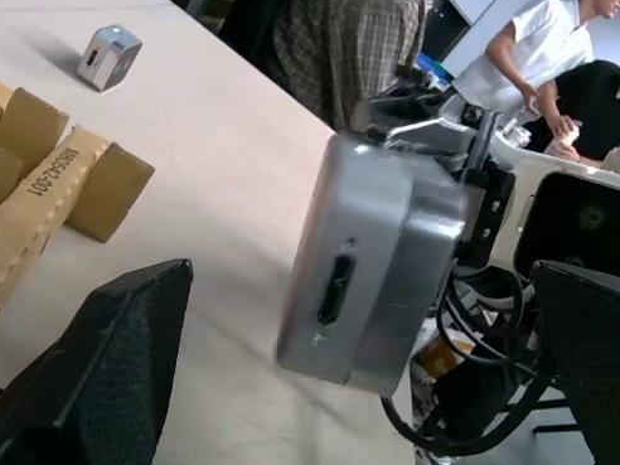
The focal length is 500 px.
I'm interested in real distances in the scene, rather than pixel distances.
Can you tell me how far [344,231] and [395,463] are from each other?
229 millimetres

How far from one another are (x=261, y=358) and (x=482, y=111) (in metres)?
0.174

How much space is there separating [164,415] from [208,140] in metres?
0.357

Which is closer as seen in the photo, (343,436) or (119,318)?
(119,318)

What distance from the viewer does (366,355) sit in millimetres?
104

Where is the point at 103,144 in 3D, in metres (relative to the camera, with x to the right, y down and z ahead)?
(-0.102, -0.044, 0.249)

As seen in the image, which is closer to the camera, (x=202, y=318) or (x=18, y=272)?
(x=18, y=272)

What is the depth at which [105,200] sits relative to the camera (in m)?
0.242

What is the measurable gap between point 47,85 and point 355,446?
29.8cm

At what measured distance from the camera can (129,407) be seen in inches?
2.80

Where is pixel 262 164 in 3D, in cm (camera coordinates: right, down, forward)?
(-4.3, -6.2, 45.8)

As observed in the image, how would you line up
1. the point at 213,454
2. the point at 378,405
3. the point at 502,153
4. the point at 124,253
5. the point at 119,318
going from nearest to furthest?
the point at 119,318, the point at 502,153, the point at 213,454, the point at 124,253, the point at 378,405

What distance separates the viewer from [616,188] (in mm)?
159

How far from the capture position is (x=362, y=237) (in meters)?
0.093

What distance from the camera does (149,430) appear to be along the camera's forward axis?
0.079 meters

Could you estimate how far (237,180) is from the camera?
15.91 inches

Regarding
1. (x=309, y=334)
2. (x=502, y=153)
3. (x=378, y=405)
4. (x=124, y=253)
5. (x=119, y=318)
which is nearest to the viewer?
(x=119, y=318)

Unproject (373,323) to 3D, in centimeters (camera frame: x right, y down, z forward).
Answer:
(1.3, 1.8, 10.1)

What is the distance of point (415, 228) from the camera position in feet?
0.303

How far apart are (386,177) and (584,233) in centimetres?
10.5

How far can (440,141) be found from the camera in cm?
14.9

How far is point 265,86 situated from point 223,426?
1.635ft

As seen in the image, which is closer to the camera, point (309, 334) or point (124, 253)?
point (309, 334)
